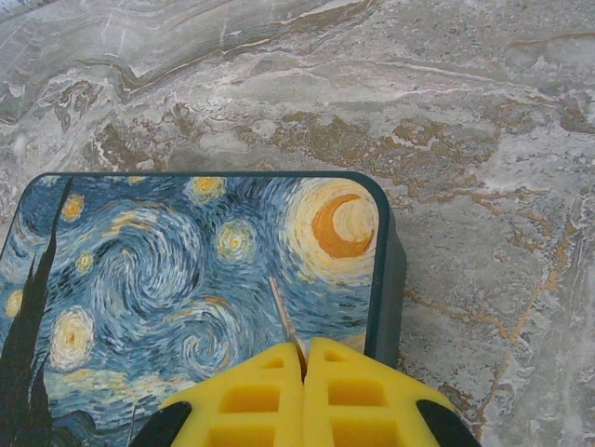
Question: Estimate how far from the lens the point at (469, 117) is.
Answer: Approximately 18.1 centimetres

Question: The point at (282, 240) further away than the point at (431, 230)?
Answer: No

Question: The point at (468, 224) and the point at (241, 51): which of them is farther from the lens?
Answer: The point at (241, 51)

Question: Say the depth of the point at (563, 179).
Answer: Approximately 15.8 centimetres

Question: From where this photo was taken, how far away is the point at (63, 360)?
Answer: Approximately 13.5 centimetres

Question: Calculate the distance from the point at (563, 179) to the point at (431, 230).
Answer: Approximately 6.0 centimetres

Question: Work out how far the point at (282, 240) is from the point at (469, 117).
Answer: Approximately 12.7 centimetres

